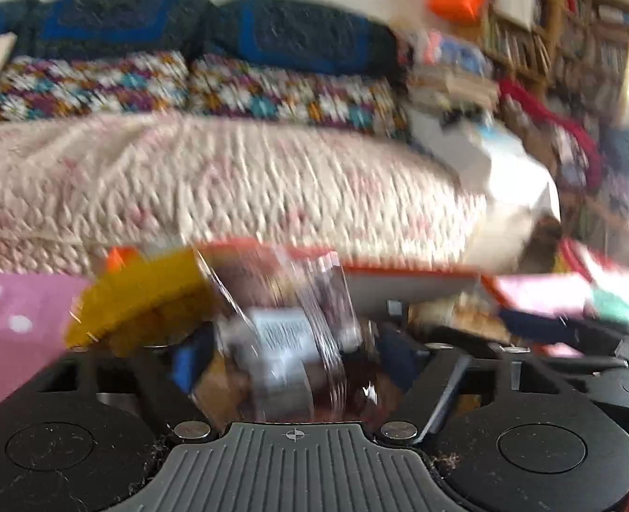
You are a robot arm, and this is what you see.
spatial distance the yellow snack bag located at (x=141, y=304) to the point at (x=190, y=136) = 0.72 m
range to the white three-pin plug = can't see any white three-pin plug
